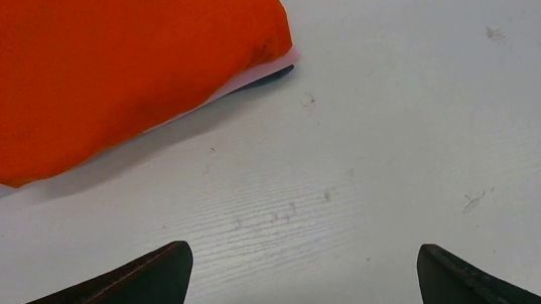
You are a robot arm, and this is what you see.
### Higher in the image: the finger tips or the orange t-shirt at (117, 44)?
the orange t-shirt at (117, 44)

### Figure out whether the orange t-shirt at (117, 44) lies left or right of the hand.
left

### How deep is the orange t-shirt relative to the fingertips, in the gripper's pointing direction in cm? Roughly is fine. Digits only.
17

